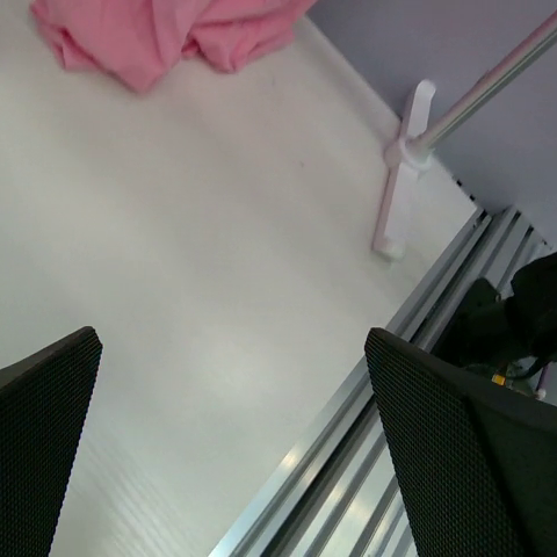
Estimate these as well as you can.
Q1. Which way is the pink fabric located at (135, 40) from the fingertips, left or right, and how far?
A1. 9.3 centimeters to the left

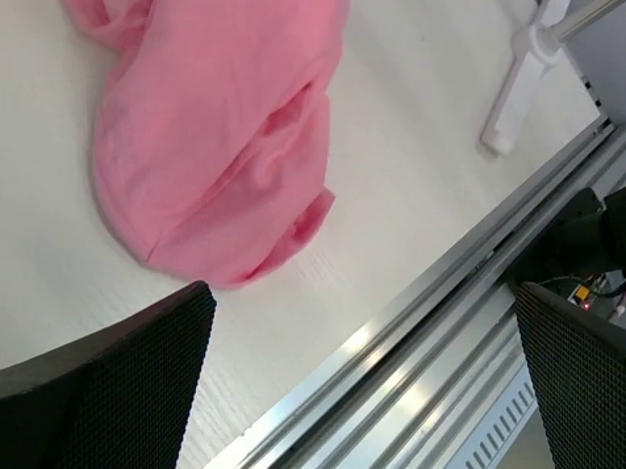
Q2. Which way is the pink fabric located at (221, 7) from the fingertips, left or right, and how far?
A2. 9.5 centimeters to the left

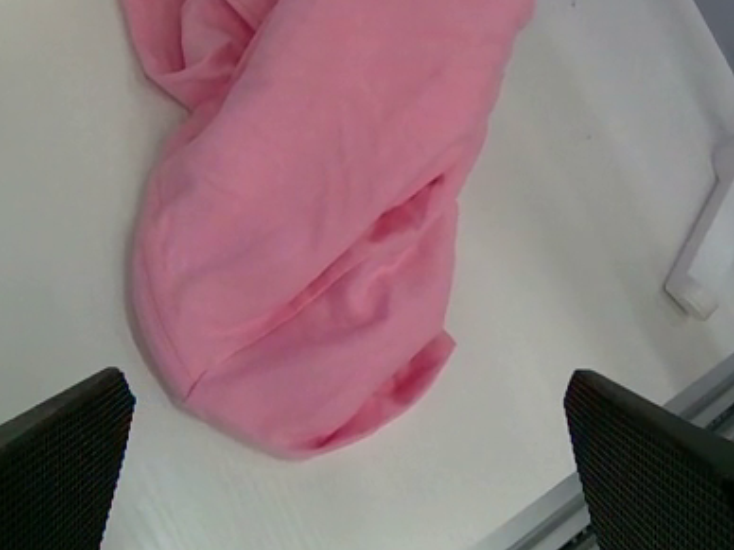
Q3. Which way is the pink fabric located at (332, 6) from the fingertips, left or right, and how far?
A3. 1.2 centimeters to the left

